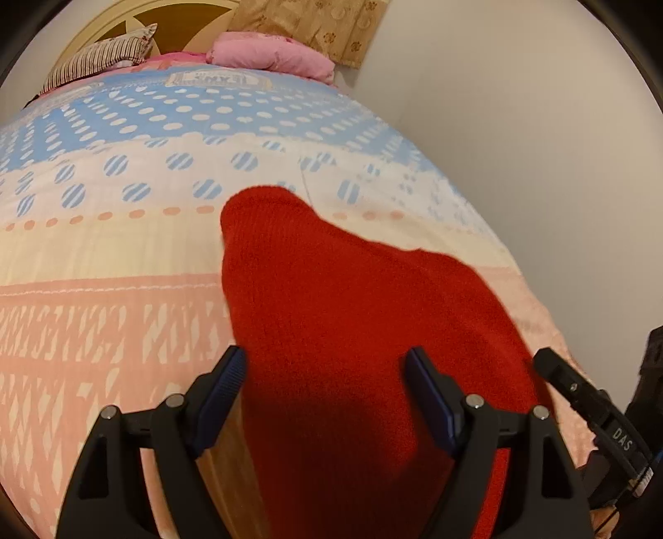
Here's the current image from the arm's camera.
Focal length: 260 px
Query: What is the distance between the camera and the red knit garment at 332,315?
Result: 11.9 cm
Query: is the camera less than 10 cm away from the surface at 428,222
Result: nope
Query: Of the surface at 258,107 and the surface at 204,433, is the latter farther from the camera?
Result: nope
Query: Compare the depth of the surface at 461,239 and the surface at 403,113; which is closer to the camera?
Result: the surface at 461,239
